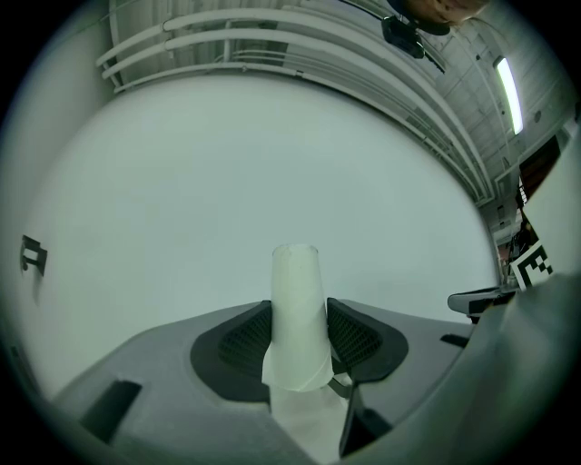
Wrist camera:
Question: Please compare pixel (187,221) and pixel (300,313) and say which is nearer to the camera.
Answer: Pixel (300,313).

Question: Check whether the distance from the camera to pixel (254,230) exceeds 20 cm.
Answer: Yes.

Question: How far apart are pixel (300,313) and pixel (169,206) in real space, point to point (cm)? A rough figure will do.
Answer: 34 cm.

